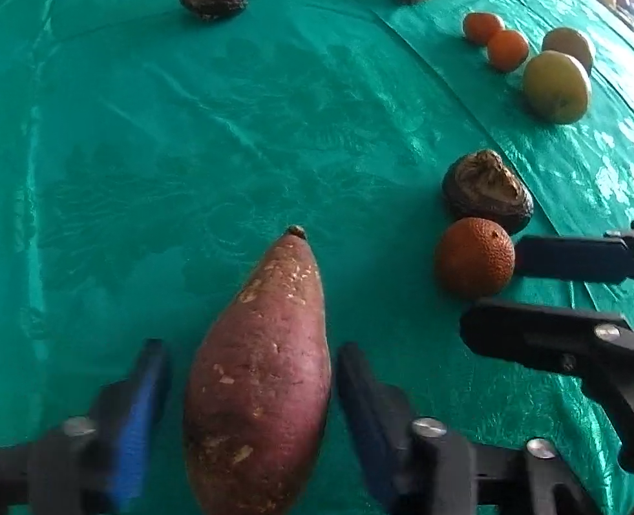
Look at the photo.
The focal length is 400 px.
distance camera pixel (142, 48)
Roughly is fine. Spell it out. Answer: twenty centimetres
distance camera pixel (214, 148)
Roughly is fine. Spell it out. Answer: seventeen centimetres
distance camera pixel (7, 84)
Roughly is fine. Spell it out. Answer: eighteen centimetres
